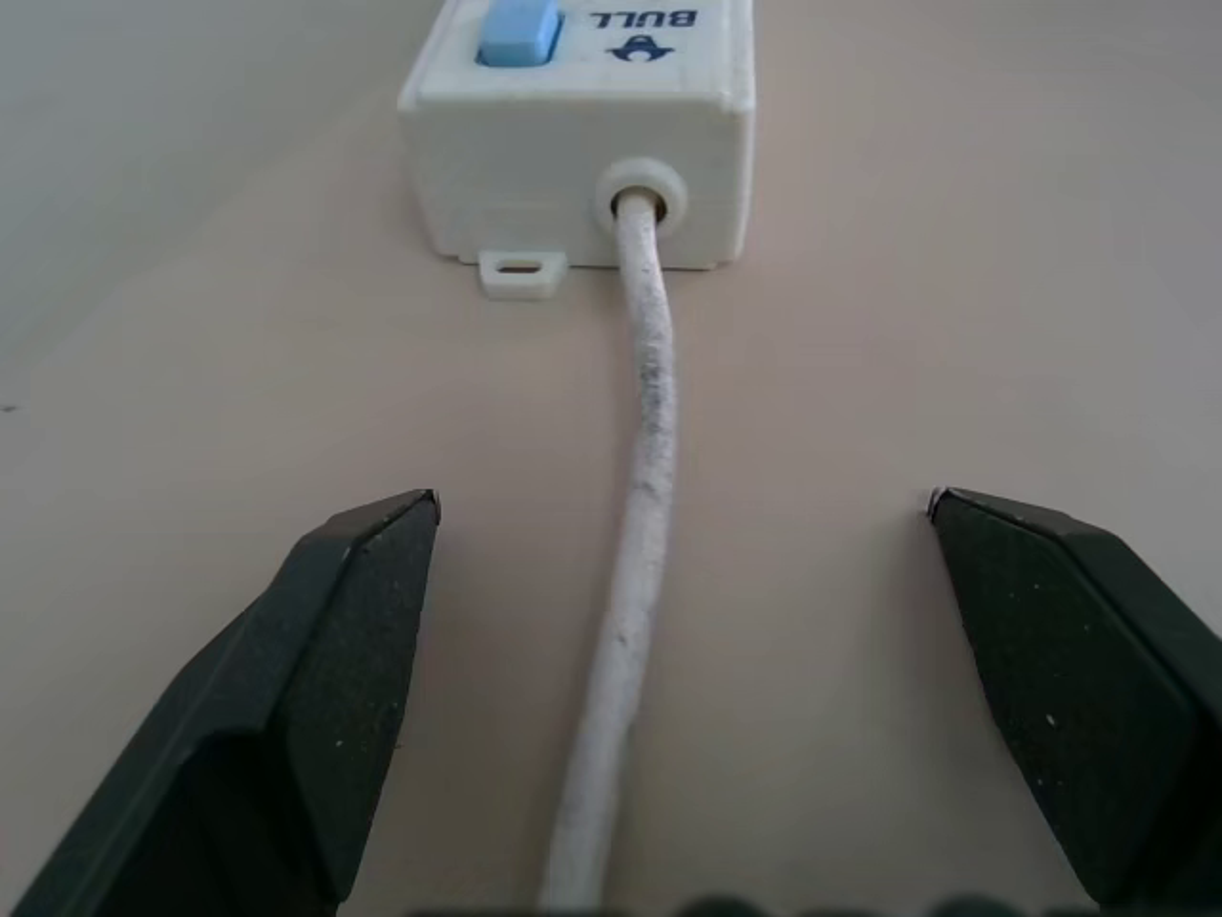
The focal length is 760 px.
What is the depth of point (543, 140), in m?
0.111
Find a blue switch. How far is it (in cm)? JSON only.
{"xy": [520, 33], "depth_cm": 11.0}
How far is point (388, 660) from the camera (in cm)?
7.9
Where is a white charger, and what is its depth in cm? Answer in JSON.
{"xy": [541, 106], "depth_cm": 10.8}
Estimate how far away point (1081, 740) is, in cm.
6.8
